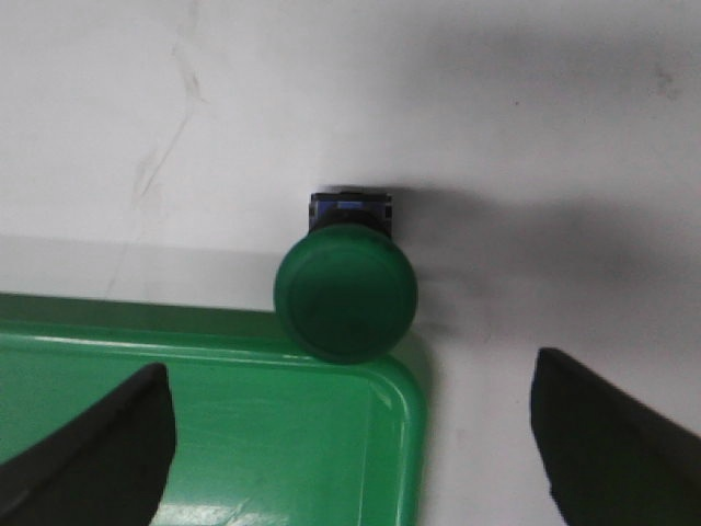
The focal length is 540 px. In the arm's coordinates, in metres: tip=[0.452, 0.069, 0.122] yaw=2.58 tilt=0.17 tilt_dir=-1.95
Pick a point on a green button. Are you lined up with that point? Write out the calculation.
Green button: at (344, 282)
Where the gripper would land: (362, 345)
Offset right in the picture ≈ -0.005 m
Offset up in the picture ≈ 0.017 m
Picture right, in the arm's axes = (cos(yaw), sin(yaw)) = (cos(2.58), sin(2.58)) = (-0.846, 0.533)
Picture up, in the arm's axes = (-sin(yaw), cos(yaw)) = (-0.533, -0.846)
Move = offset right * picture right + offset up * picture up = -0.005 * (-0.846, 0.533) + 0.017 * (-0.533, -0.846) = (-0.005, -0.017) m
New position = tip + move = (0.452, 0.069) + (-0.005, -0.017) = (0.447, 0.052) m
Length of the move = sqrt((-0.005)^2 + (-0.017)^2) = 0.018 m
Lined up (within 0.02 m)? 0.018 < 0.02, so yes
